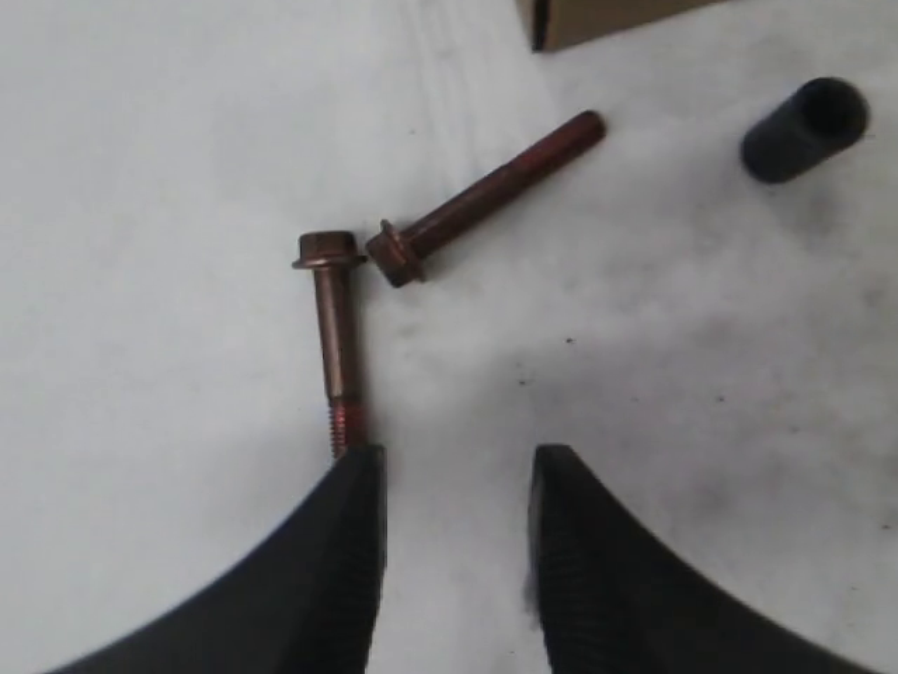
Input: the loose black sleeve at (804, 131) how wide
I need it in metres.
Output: 0.017 m
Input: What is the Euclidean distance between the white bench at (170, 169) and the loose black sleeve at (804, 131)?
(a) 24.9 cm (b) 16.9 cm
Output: b
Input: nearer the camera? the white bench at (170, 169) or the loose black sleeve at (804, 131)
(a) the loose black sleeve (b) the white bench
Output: a
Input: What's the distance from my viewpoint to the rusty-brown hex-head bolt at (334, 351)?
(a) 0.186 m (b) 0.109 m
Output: a
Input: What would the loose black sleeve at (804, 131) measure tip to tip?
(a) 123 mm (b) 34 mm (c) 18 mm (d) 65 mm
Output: b
